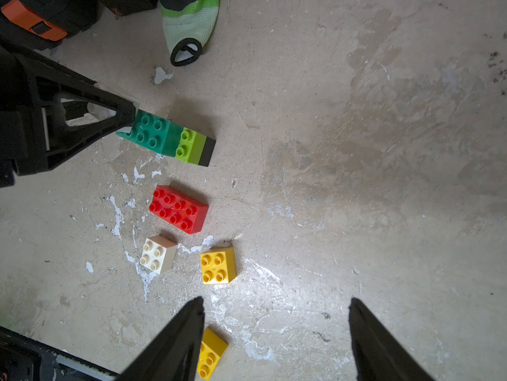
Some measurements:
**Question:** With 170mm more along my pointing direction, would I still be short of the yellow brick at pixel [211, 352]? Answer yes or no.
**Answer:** no

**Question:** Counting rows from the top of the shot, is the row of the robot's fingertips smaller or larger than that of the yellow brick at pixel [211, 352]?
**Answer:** smaller

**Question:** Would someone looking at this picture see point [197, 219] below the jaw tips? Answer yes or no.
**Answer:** no

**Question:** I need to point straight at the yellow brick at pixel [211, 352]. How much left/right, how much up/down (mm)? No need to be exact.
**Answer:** 66mm to the left; 162mm down

